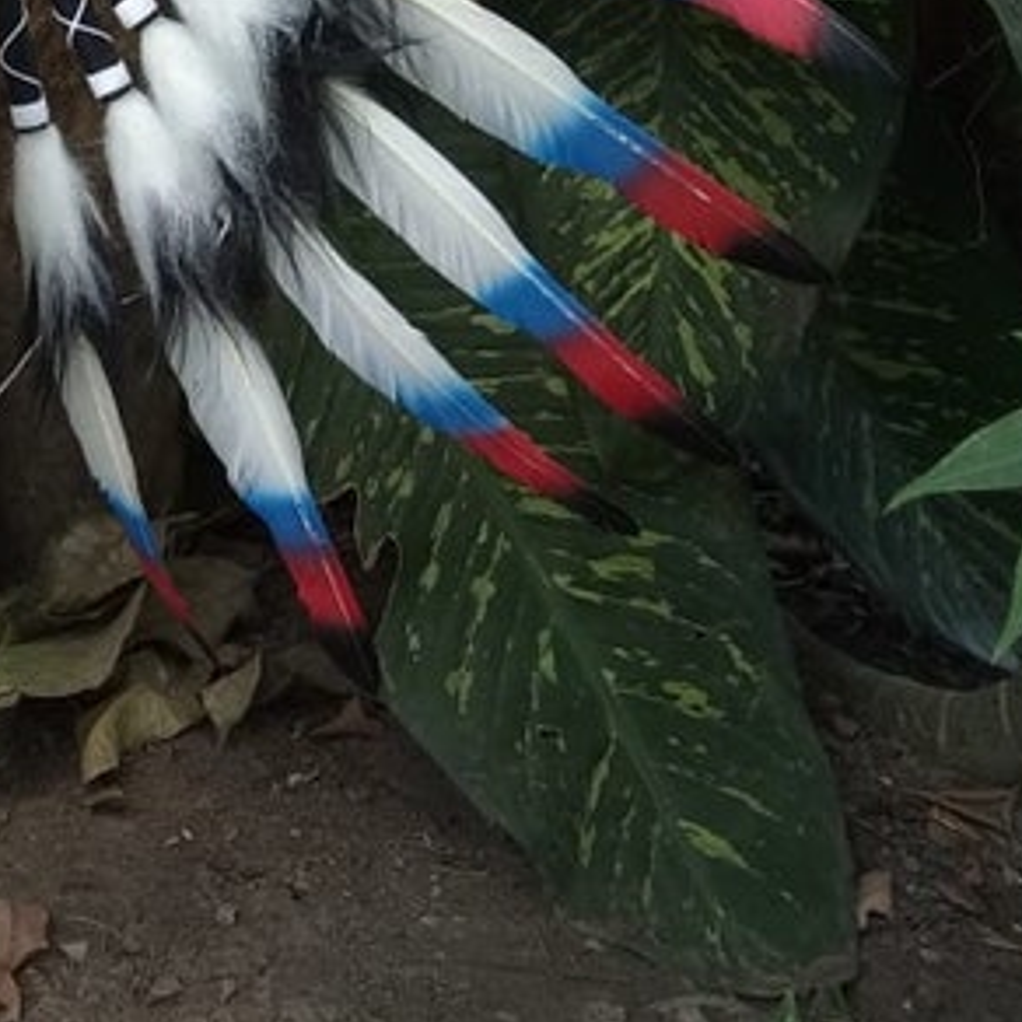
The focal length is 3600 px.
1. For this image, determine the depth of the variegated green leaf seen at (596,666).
1424 mm or so.
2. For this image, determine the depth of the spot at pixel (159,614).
1567 mm or so.
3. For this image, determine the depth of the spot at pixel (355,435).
1468 mm or so.
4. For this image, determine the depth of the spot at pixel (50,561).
1576 mm or so.
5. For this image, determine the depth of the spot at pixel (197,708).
1540 mm or so.
